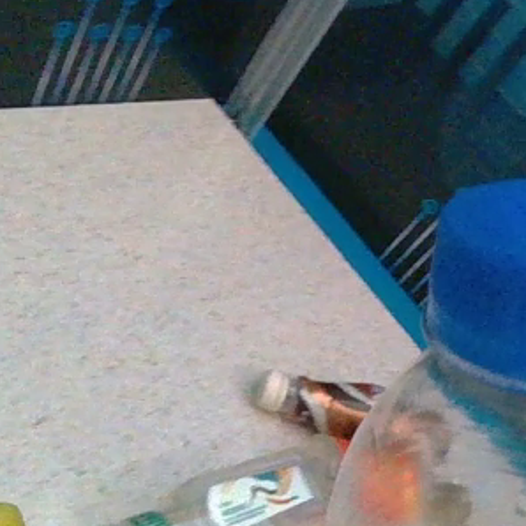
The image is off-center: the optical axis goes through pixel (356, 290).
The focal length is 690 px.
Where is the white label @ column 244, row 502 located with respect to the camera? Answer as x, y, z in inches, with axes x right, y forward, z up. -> (-2.8, 17.0, -5.2)
